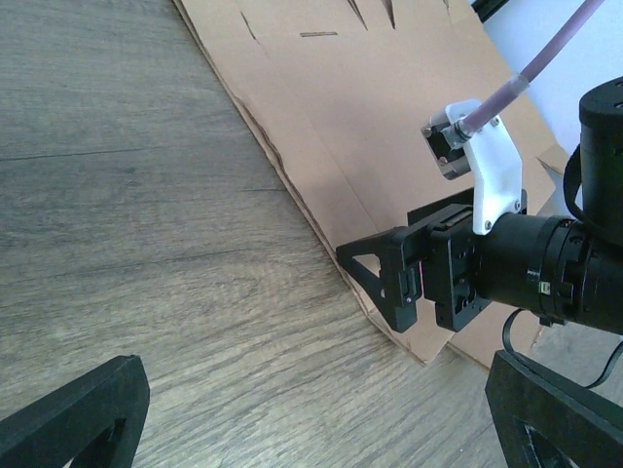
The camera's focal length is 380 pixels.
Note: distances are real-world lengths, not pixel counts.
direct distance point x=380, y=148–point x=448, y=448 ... 275 mm
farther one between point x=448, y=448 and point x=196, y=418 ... point x=448, y=448
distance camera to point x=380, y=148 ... 388 mm
